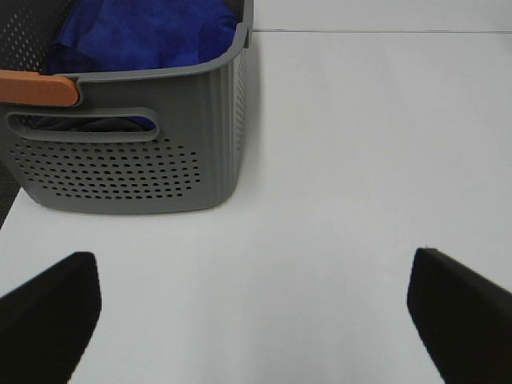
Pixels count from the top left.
Give the lateral move that would center the gripper on the royal-blue towel at <148, 33>. Answer: 13 centimetres to the left
Camera view: the orange handle at <35, 88> left or right of the gripper? Answer: left
How far to the side of the end effector does the grey perforated basket at <135, 173> lie? Answer: 11 centimetres to the left
What is the depth gap between the gripper fingertips and the orange handle at <35, 88>, along the approach direction only? Answer: 19 centimetres
